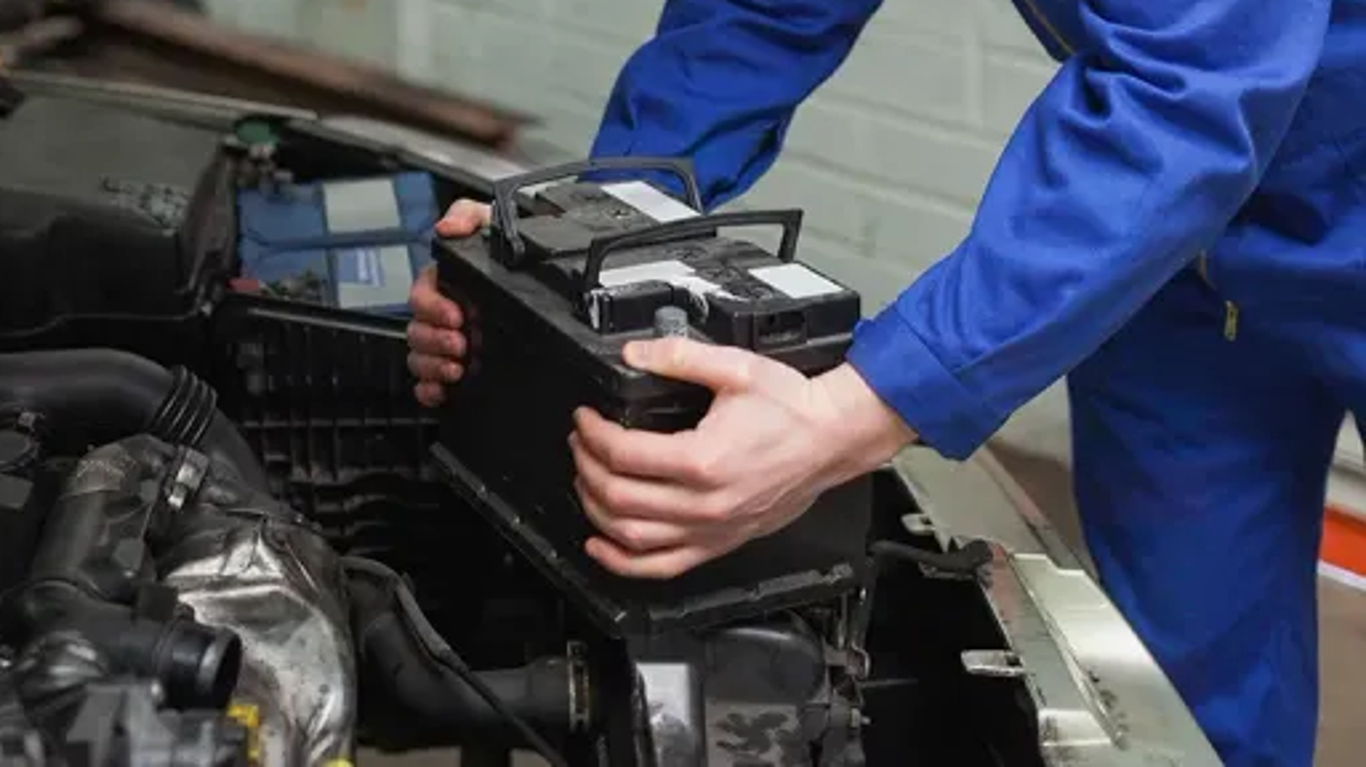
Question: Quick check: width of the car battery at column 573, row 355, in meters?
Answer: 0.25 m

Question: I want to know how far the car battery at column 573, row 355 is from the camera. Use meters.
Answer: 1.51 m

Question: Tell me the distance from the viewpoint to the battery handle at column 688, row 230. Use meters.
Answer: 1.61 m

